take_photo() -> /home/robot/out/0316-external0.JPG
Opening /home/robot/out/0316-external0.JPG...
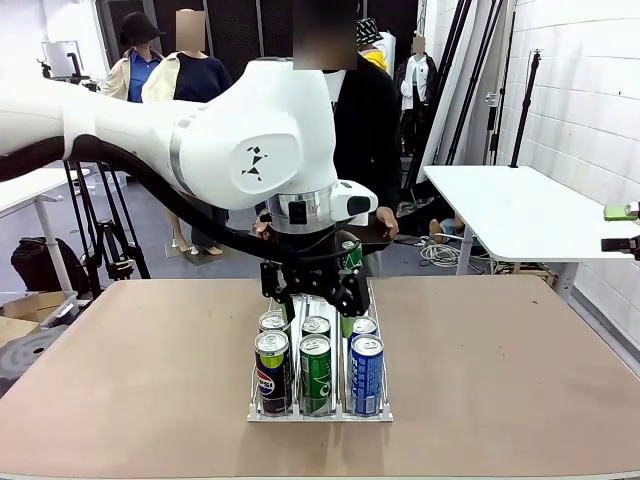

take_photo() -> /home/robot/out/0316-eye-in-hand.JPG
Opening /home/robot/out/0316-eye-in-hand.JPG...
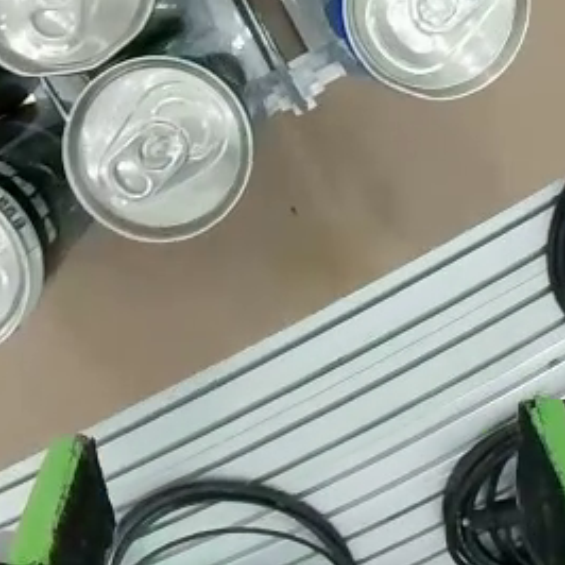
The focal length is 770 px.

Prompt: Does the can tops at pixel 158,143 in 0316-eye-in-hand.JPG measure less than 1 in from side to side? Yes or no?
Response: No.

